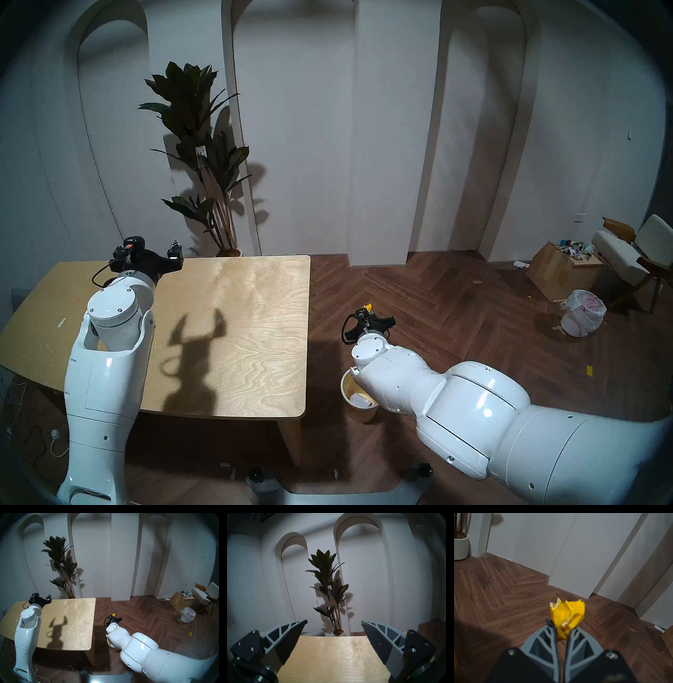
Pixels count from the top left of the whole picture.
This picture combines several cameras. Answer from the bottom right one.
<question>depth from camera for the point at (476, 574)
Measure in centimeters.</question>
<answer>111.3 cm.</answer>
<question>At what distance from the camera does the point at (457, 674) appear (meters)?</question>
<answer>0.559 m.</answer>
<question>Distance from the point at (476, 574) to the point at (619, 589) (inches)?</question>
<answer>63.0 in.</answer>
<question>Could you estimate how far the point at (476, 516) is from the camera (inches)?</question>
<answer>42.2 in.</answer>
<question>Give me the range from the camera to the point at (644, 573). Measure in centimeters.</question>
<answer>159.1 cm.</answer>
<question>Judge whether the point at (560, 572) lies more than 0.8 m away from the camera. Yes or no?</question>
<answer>Yes.</answer>
